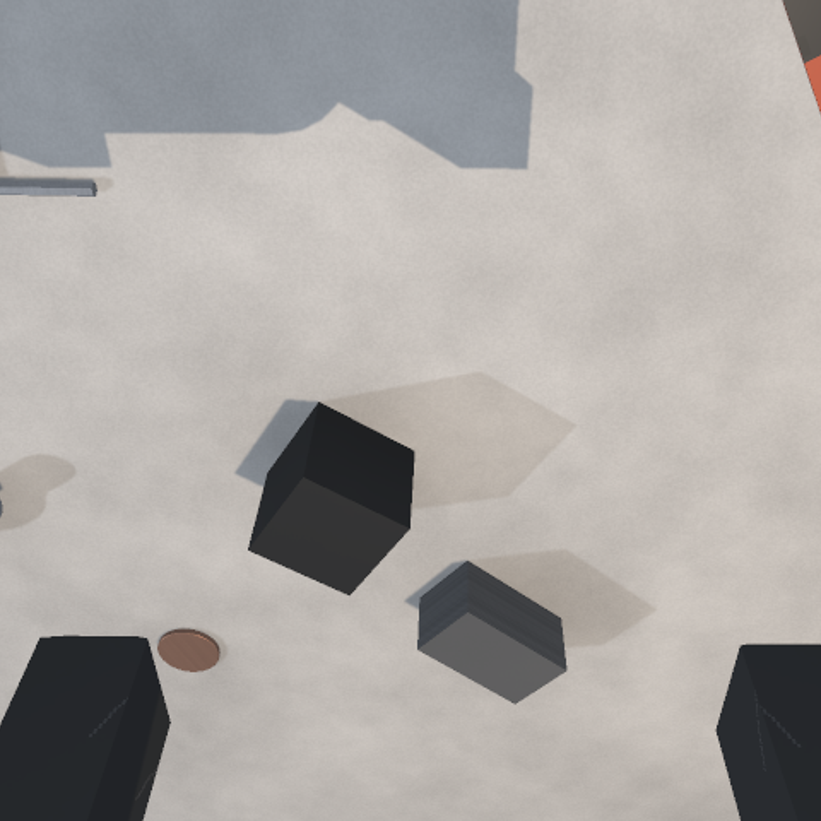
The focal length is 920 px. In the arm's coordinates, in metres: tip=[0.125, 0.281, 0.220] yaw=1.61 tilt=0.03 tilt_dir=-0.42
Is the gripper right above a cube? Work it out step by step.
Cube: at (334, 500)
Going straight down, the gripper lands at: (450, 197)
Gap right in the picture ≈ -0.027 m
Gap up in the picture ≈ -0.065 m
Picture right, in the arm's axes = (cos(yaw), sin(yaw)) = (cos(1.61), sin(1.61)) = (-0.039, 0.999)
Picture up, in the arm's axes = (-sin(yaw), cos(yaw)) = (-0.999, -0.039)
Move = gap right * picture right + gap up * picture up = -0.027 * (-0.039, 0.999) + (-0.065) * (-0.999, -0.039) = (0.066, -0.024) m
Target = tip + move = (0.125, 0.281) + (0.066, -0.024) = (0.191, 0.257) m
Distance to move = sqrt(0.066^2 + (-0.024)^2) = 0.070 m
Lined up (within 0.02 m)? 0.070 >= 0.02, so no
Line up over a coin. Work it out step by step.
Coin: at (189, 650)
Going straight down, the gripper lands at: (450, 197)
Gap right in the picture ≈ -0.084 m
Gap up in the picture ≈ -0.160 m
Picture right, in the arm's axes = (cos(yaw), sin(yaw)) = (cos(1.61), sin(1.61)) = (-0.039, 0.999)
Picture up, in the arm's axes = (-sin(yaw), cos(yaw)) = (-0.999, -0.039)
Move = gap right * picture right + gap up * picture up = -0.084 * (-0.039, 0.999) + (-0.160) * (-0.999, -0.039) = (0.163, -0.078) m
Target = tip + move = (0.125, 0.281) + (0.163, -0.078) = (0.288, 0.203) m
Distance to move = sqrt(0.163^2 + (-0.078)^2) = 0.181 m
Lined up to begin with (within 0.02 m)? 0.181 >= 0.02, so no
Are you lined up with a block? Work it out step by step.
Block: at (491, 633)
Going straight down, the gripper lands at: (450, 197)
Gap right in the picture ≈ 0.013 m
Gap up in the picture ≈ -0.126 m
Picture right, in the arm's axes = (cos(yaw), sin(yaw)) = (cos(1.61), sin(1.61)) = (-0.039, 0.999)
Picture up, in the arm's axes = (-sin(yaw), cos(yaw)) = (-0.999, -0.039)
Move = gap right * picture right + gap up * picture up = 0.013 * (-0.039, 0.999) + (-0.126) * (-0.999, -0.039) = (0.125, 0.018) m
Target = tip + move = (0.125, 0.281) + (0.125, 0.018) = (0.250, 0.299) m
Distance to move = sqrt(0.125^2 + 0.018^2) = 0.126 m
Lined up (within 0.02 m)? 0.126 >= 0.02, so no
